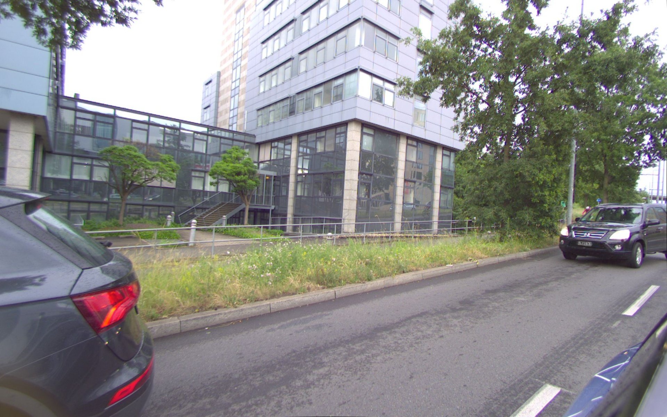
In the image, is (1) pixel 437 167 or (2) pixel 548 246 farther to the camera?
(1) pixel 437 167

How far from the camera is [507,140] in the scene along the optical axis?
44.5 ft

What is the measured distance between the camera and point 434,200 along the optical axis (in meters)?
30.2

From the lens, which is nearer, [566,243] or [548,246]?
[566,243]

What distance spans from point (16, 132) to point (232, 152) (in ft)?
47.4

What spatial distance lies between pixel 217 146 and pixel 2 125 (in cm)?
2319

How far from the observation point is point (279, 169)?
32.1 metres

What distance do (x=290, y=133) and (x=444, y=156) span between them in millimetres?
13794

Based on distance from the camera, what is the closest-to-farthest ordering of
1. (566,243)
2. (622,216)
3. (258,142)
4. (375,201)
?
1. (566,243)
2. (622,216)
3. (375,201)
4. (258,142)

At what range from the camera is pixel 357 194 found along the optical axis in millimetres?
24335

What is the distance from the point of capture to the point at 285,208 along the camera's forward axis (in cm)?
3100

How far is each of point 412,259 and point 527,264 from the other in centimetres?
324

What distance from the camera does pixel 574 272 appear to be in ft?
26.3

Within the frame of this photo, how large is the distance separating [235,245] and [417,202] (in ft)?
54.9

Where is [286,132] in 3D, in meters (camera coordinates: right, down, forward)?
(-3.77, -6.08, 30.51)

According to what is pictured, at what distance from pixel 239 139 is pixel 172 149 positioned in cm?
631

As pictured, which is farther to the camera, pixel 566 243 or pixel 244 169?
pixel 244 169

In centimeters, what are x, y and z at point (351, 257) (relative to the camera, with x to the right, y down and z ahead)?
(53, 118, 795)

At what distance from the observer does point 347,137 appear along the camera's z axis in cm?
2444

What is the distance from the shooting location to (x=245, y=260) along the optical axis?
7038 millimetres

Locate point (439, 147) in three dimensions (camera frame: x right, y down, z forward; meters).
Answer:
(9.73, -4.81, 30.22)

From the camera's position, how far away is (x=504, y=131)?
14.2 metres

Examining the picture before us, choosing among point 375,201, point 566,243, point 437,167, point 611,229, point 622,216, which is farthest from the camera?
point 437,167
